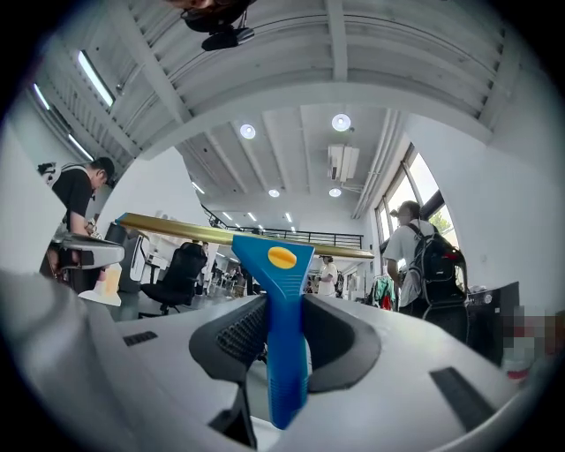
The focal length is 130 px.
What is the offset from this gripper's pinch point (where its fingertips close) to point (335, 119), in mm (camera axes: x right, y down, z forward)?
(1452, -3240, 3047)

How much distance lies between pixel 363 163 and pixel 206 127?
18.133 feet

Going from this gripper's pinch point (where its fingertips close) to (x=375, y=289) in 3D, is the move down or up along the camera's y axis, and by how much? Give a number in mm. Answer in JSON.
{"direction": "down", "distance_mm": 1906}

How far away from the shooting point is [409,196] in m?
3.102

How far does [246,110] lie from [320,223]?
6353 mm

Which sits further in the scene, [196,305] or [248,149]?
[248,149]

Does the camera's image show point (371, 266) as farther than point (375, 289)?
Yes

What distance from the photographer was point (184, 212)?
3.643 m

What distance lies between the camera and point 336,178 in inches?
213.04

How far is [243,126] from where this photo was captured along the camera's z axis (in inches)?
144.80

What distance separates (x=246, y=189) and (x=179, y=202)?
5255mm

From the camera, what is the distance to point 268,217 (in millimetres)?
7790

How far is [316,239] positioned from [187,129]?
6422mm

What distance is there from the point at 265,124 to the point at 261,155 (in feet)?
5.630

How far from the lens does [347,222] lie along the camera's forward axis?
670.4 centimetres

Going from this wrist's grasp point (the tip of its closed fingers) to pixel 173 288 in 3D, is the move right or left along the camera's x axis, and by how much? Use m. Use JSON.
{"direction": "left", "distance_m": 1.484}

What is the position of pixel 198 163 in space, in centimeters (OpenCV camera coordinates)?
(-505.0, -364.9, 634.3)

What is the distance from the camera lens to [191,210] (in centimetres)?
390.0

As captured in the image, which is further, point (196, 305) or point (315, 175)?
point (315, 175)

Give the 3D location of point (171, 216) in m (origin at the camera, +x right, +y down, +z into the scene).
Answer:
(-3.366, -0.321, 3.177)

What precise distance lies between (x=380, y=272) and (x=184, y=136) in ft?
22.015

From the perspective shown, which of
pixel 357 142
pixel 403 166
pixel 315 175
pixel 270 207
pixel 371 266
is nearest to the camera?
pixel 403 166

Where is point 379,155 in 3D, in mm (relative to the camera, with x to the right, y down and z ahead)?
(3085, -2406, 3606)

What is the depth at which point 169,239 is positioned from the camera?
122.64 inches

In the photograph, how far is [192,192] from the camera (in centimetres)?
390.8

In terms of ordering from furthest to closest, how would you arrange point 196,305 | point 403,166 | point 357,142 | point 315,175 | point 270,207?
point 270,207, point 315,175, point 357,142, point 403,166, point 196,305

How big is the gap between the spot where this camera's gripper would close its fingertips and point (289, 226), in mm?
7309
